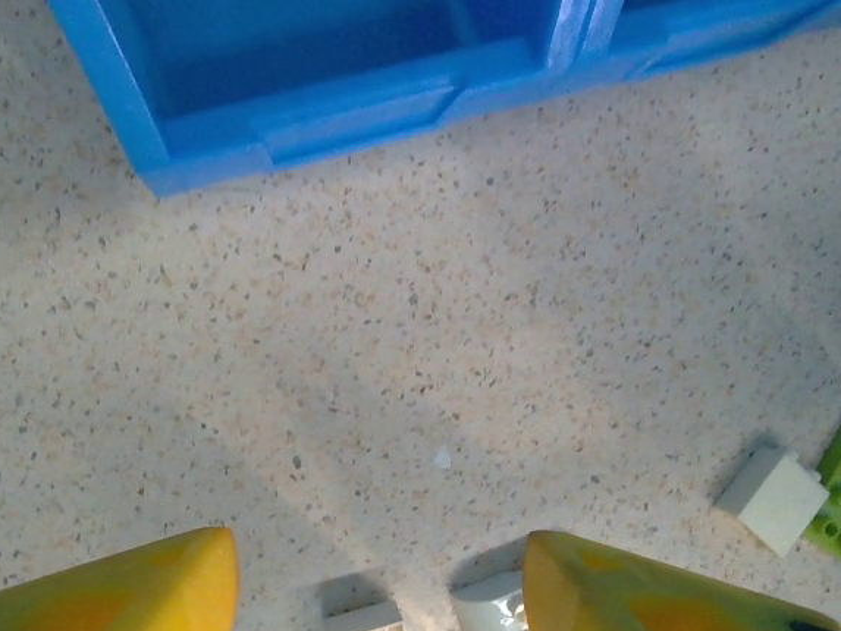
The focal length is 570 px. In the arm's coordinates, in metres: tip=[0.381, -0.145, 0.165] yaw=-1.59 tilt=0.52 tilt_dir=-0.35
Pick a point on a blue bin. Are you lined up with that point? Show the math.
Blue bin: at (216, 88)
Going straight down, the gripper lands at: (316, 438)
Gap right in the picture: about -0.041 m
Gap up in the picture: about 0.143 m
Picture right, in the arm's axes = (cos(yaw), sin(yaw)) = (cos(-1.59), sin(-1.59)) = (-0.019, -1.000)
Picture up, in the arm's axes = (-sin(yaw), cos(yaw)) = (1.000, -0.019)
Move = gap right * picture right + gap up * picture up = -0.041 * (-0.019, -1.000) + 0.143 * (1.000, -0.019) = (0.144, 0.038) m
Target = tip + move = (0.381, -0.145) + (0.144, 0.038) = (0.525, -0.107) m
Distance to move = sqrt(0.144^2 + 0.038^2) = 0.149 m
Lined up (within 0.02 m)? 0.149 >= 0.02, so no
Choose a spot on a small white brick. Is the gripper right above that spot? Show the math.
Small white brick: at (774, 495)
Going straight down, the gripper lands at: (316, 438)
Gap right in the picture: about 0.208 m
Gap up in the picture: about -0.029 m
Picture right, in the arm's axes = (cos(yaw), sin(yaw)) = (cos(-1.59), sin(-1.59)) = (-0.019, -1.000)
Picture up, in the arm's axes = (-sin(yaw), cos(yaw)) = (1.000, -0.019)
Move = gap right * picture right + gap up * picture up = 0.208 * (-0.019, -1.000) + (-0.029) * (1.000, -0.019) = (-0.033, -0.207) m
Target = tip + move = (0.381, -0.145) + (-0.033, -0.207) = (0.348, -0.352) m
Distance to move = sqrt((-0.033)^2 + (-0.207)^2) = 0.210 m
Lined up (within 0.02 m)? 0.210 >= 0.02, so no
